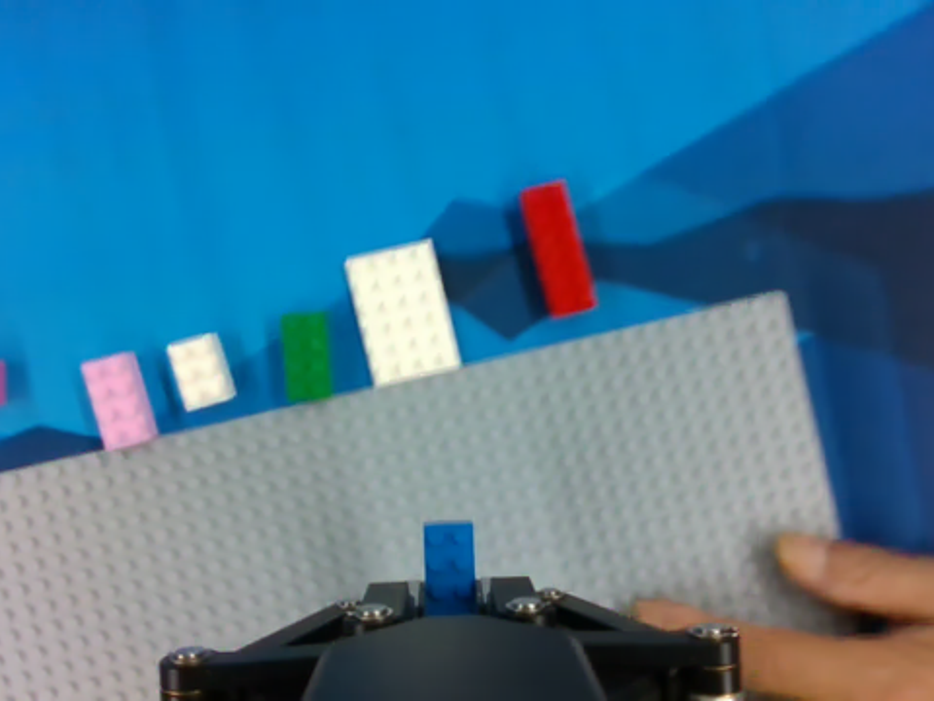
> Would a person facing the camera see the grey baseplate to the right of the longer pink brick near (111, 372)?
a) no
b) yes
a
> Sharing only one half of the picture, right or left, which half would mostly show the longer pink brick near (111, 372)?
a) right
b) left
b
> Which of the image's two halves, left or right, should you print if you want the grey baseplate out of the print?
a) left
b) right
a
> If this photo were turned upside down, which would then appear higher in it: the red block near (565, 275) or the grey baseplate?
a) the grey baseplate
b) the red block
a
